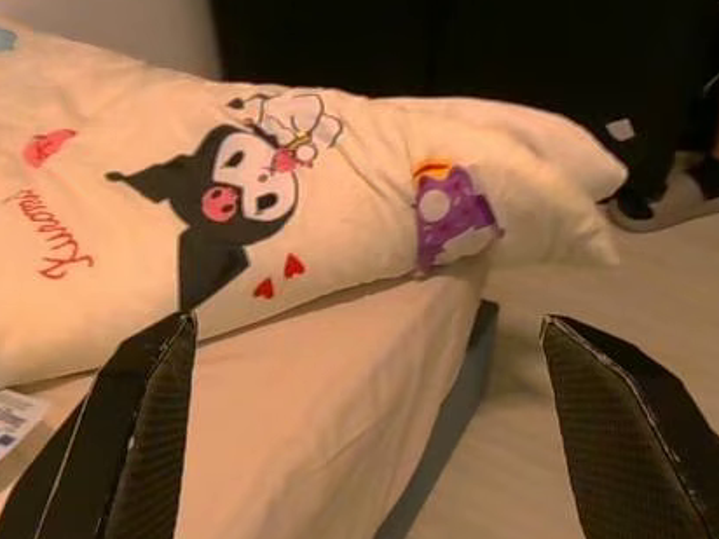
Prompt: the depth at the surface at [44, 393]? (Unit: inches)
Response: It's 24.0 inches away.

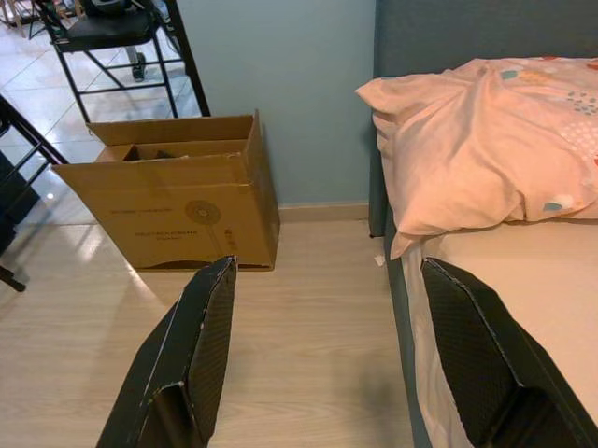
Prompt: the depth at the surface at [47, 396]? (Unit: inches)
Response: It's 34.7 inches away.

